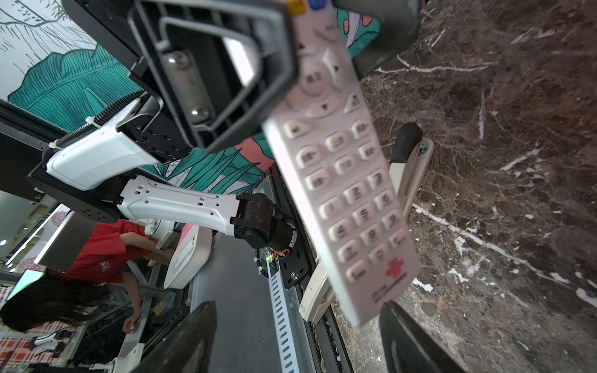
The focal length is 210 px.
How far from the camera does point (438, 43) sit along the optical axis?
1.418ft

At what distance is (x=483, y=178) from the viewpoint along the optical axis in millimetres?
275

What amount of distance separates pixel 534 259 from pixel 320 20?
297mm

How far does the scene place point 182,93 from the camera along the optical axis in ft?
0.306

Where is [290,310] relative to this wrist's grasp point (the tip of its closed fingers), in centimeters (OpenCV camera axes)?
(-1.0, 15.9, 30.7)

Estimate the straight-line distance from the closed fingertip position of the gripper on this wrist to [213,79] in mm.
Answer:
106

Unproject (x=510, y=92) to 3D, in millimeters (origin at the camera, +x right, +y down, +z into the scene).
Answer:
(304, -134, 297)

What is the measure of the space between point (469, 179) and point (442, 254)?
0.341 ft

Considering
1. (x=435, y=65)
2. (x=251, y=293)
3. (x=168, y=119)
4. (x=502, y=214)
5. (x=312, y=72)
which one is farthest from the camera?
(x=251, y=293)

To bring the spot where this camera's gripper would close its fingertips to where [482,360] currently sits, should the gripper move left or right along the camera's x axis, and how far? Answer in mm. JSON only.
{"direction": "right", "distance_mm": 188}

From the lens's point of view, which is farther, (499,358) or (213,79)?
(499,358)

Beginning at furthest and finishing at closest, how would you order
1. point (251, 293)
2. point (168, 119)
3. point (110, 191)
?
point (251, 293) → point (110, 191) → point (168, 119)

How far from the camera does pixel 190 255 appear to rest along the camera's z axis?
0.707m

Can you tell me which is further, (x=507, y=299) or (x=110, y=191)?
(x=110, y=191)

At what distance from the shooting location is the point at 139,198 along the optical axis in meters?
0.352

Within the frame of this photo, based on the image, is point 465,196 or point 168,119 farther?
point 465,196

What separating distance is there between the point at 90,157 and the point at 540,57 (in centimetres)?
60.7

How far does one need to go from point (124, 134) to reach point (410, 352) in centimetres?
28.7

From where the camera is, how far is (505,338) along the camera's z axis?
0.205 metres

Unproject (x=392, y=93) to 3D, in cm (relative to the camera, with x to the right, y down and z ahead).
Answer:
(21.3, -20.7, 46.3)

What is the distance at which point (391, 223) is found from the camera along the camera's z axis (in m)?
0.103

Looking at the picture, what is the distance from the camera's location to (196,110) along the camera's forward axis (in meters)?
0.096

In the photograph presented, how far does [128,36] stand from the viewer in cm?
15.3

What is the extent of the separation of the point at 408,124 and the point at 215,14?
32.8cm

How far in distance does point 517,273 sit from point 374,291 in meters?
0.227

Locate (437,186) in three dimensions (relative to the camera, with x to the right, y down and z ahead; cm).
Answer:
(21.1, -0.9, 31.1)

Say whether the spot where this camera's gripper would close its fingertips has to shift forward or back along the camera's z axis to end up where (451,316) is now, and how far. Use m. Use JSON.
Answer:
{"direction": "forward", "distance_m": 0.145}
